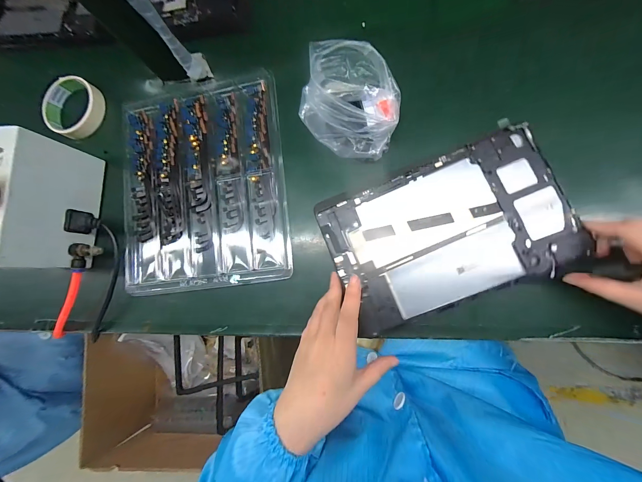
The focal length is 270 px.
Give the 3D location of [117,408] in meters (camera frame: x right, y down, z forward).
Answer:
(-0.482, 0.396, 0.639)

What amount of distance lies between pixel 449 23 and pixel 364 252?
1.030ft

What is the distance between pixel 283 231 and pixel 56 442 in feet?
2.775

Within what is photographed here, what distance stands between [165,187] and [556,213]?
456mm

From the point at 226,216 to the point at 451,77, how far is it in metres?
0.335

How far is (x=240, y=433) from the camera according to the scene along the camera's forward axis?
262 mm

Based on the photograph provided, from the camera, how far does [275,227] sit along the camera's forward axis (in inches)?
13.42

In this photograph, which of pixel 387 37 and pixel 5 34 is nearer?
pixel 387 37

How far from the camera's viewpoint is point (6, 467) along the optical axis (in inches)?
23.63

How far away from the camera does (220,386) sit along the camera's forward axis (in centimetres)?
61.1

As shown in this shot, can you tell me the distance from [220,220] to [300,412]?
0.238 meters

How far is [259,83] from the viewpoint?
1.199ft

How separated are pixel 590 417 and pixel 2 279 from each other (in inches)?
59.06

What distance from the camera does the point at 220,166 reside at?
36.1 cm

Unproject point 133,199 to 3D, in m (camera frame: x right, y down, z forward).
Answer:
(-0.256, -0.057, 0.370)

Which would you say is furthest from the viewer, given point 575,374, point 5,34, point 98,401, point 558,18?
point 575,374

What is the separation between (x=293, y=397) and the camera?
0.851ft

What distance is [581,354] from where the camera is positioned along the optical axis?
890mm

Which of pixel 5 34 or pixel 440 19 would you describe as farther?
pixel 5 34

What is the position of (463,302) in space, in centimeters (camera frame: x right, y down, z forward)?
(14.9, 6.5, 28.4)

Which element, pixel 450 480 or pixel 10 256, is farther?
pixel 10 256

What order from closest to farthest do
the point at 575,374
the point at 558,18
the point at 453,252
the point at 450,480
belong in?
1. the point at 450,480
2. the point at 453,252
3. the point at 558,18
4. the point at 575,374

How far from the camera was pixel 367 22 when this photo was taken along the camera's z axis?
0.362 meters
